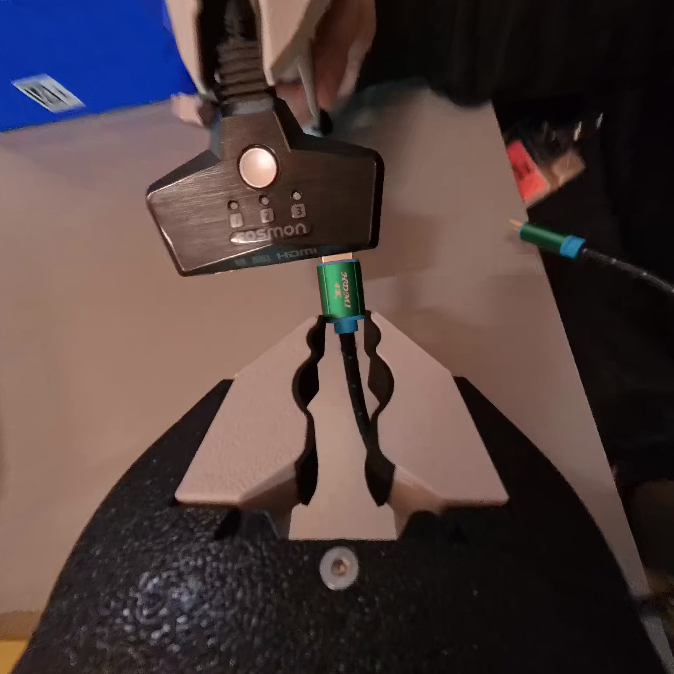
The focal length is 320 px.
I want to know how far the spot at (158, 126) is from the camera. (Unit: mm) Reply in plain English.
The distance from the camera to the spot at (158, 126) comes out to 325 millimeters.
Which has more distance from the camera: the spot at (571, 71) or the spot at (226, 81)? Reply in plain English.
Seen from the camera, of the spot at (226, 81) and the spot at (571, 71) the further one is the spot at (571, 71).
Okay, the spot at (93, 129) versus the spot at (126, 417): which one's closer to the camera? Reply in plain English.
Of the spot at (93, 129) and the spot at (126, 417), the one in front from the camera's view is the spot at (126, 417).
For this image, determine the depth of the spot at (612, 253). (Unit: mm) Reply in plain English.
From the lens, the spot at (612, 253) is about 270 millimeters away.
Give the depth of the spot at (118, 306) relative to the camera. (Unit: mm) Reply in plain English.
From the viewpoint of this photo, the spot at (118, 306) is 305 millimeters away.
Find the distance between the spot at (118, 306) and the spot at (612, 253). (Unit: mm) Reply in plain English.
distance from the spot at (118, 306) to the spot at (612, 253) is roughly 444 millimeters
